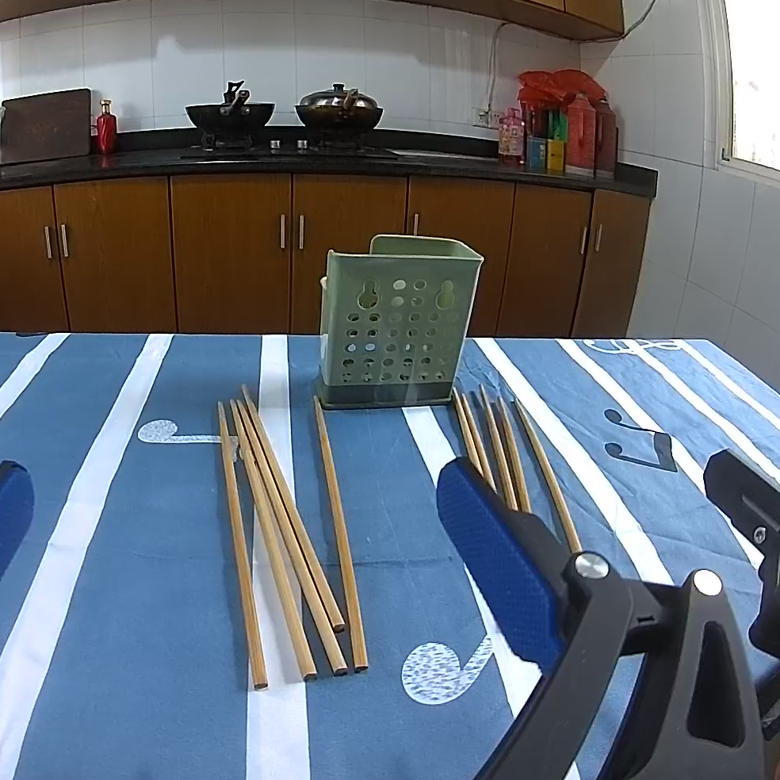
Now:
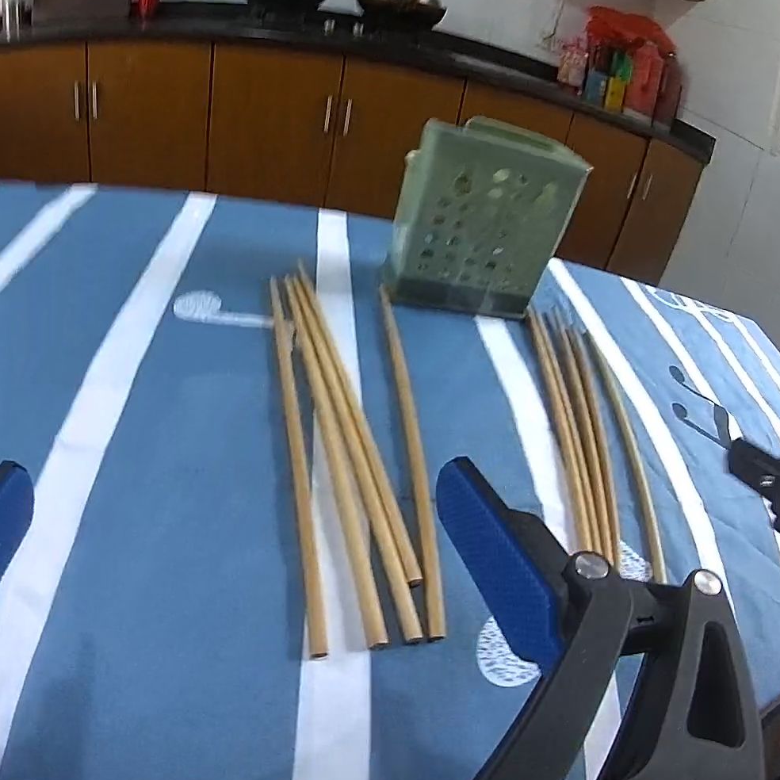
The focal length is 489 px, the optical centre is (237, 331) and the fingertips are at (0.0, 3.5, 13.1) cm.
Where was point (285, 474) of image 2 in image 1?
[230, 557]
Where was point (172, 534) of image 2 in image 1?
[142, 607]
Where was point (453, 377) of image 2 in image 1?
[378, 465]
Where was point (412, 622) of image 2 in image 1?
[338, 658]
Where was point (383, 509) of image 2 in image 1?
[311, 576]
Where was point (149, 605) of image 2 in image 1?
[126, 658]
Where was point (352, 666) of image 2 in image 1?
[290, 694]
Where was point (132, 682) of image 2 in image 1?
[116, 716]
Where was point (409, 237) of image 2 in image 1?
[330, 351]
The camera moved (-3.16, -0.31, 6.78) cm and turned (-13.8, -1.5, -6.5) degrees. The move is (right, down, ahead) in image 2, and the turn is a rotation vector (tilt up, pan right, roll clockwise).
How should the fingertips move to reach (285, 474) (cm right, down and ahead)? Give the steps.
In image 1: (230, 557)
Lens distortion: too large to triangulate
Depth ≈ 23.1 cm
Right of the camera ≈ 2.4 cm
Down from the camera ≈ 7.0 cm
From the fingertips = (right, down, depth) - fingertips = (2.4, 7.0, 23.1) - (0.0, 3.5, 13.1) = (2.4, 3.5, 10.0) cm
Is that point where the fingertips would close? no
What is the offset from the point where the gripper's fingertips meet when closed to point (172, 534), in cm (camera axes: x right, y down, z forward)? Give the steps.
In image 1: (142, 607)
Lens distortion: too large to triangulate
Depth ≈ 20.0 cm
Right of the camera ≈ -2.9 cm
Down from the camera ≈ 8.9 cm
From the fingertips = (right, down, depth) - fingertips = (-2.9, 8.9, 20.0) - (0.0, 3.5, 13.1) = (-2.9, 5.4, 6.9) cm
Is that point where the fingertips would close? no
